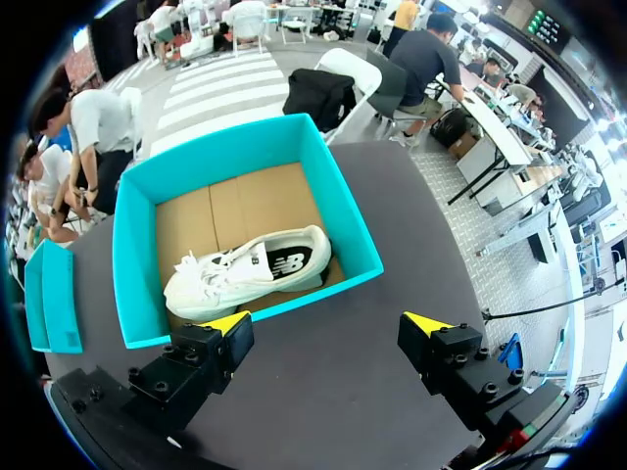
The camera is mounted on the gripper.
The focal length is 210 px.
Input: For the point at (360, 387) and the point at (197, 126), which is farther from the camera?
a) the point at (197, 126)
b) the point at (360, 387)
Output: a
Input: From the camera's point of view, which is nearer: the point at (184, 306) or the point at (361, 302)?
a) the point at (361, 302)
b) the point at (184, 306)
Output: b
Input: Which is the more distant of the point at (300, 294) and the point at (241, 117)?
a) the point at (300, 294)
b) the point at (241, 117)
Output: b
Input: Could you tell me how far apart the point at (184, 306) and the point at (222, 87) really are?
a) 247.4 cm
b) 117.8 cm
Output: a
Input: what is distance of the point at (222, 87) to the camera
a) 161.5 cm
b) 283.6 cm
Output: a
Input: If you measured straight from the point at (197, 126) to the point at (241, 117) with a ruler, what would you get?
a) 20.8 cm
b) 42.8 cm
c) 61.4 cm
d) 29.8 cm
Output: b
Input: Any idea how far the point at (361, 302) is from the point at (360, 387)?
a) 25.8 cm
b) 11.1 cm
c) 17.0 cm
d) 7.3 cm
Output: c
